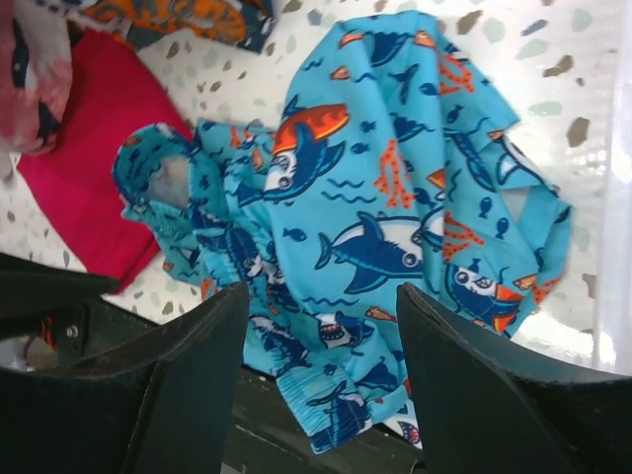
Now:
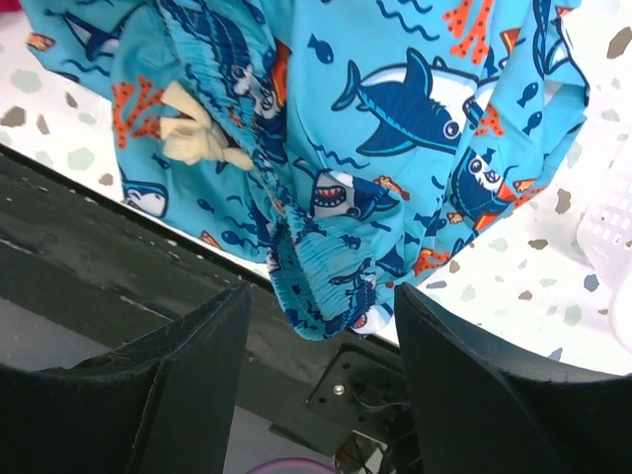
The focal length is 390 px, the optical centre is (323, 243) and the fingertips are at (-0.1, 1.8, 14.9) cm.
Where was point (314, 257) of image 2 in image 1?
[293, 386]
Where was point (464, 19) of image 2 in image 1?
[386, 182]
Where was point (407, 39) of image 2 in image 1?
[353, 207]
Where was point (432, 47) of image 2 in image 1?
[373, 206]
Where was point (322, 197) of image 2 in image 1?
[327, 332]
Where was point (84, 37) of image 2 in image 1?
[188, 255]
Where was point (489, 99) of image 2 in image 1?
[444, 224]
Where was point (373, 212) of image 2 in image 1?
[363, 339]
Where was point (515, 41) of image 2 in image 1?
[450, 176]
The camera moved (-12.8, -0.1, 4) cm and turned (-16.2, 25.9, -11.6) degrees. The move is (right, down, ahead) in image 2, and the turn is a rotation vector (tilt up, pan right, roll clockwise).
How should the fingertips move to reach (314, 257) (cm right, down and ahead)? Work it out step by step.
Same point in image 1: (293, 386)
Lens distortion: small
With the camera's turn undone = (293, 386) rotated by (16.2, -25.9, 11.6) degrees = (82, 253)
Parallax in x = 82 - 314 = -232 px
Pixels from centre = 82 - 323 = -241 px
Depth = (focal length * move right - pixels from centre * move ahead) / parallax = (390 * (-12.8) - (-241) * 4) / (-232) = (-4992 - (-964)) / (-232) = -4028 / (-232) = 17.4 cm
Right of the camera = (x - centre x) * depth / focal length = (314 - 323) * 17.4 / 390 = -0.4 cm
Down from the camera = (y - centre y) * depth / focal length = (257 - 243) * 17.4 / 390 = 0.6 cm
From the fingertips = (right, down, depth) - fingertips = (-0.4, 0.6, 17.4) - (-0.1, 1.8, 14.9) = (-0.3, -1.2, 2.5) cm
Between the fingers? no
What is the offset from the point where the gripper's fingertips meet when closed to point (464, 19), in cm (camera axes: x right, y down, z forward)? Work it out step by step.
Same point in image 1: (386, 182)
Lens distortion: small
With the camera's turn undone = (386, 182) rotated by (16.2, -25.9, 11.6) degrees = (229, 53)
Parallax in x = 229 - 464 = -235 px
Pixels from centre = 229 - 323 = -94 px
Depth = (focal length * move right - pixels from centre * move ahead) / parallax = (390 * (-12.8) - (-94) * 4) / (-235) = (-4992 - (-376)) / (-235) = -4616 / (-235) = 19.6 cm
Right of the camera ~ 7.2 cm
Down from the camera ~ -11.4 cm
From the fingertips = (right, down, depth) - fingertips = (7.2, -11.4, 19.6) - (-0.1, 1.8, 14.9) = (7.3, -13.2, 4.7) cm
Between the fingers? no
